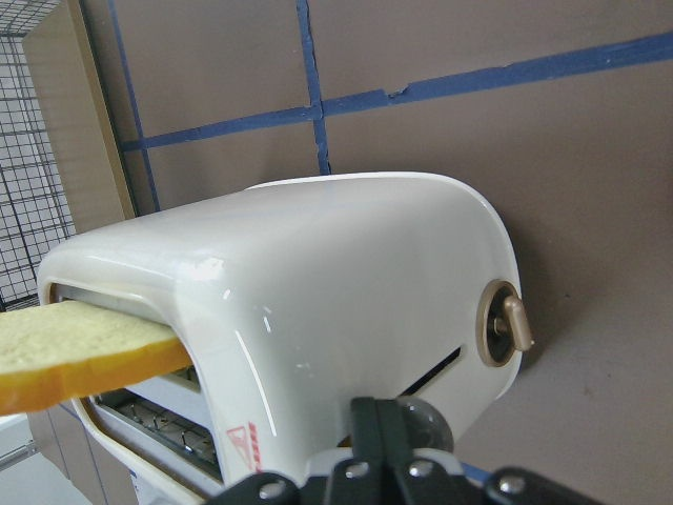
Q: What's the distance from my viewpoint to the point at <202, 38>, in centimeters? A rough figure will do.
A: 37 centimeters
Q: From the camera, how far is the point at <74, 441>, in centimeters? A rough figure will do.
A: 102 centimeters
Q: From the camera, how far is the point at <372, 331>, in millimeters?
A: 168 millimeters
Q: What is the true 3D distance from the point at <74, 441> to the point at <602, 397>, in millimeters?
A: 1094 millimeters
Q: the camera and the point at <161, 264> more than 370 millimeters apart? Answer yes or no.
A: No
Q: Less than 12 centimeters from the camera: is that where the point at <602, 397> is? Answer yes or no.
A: No
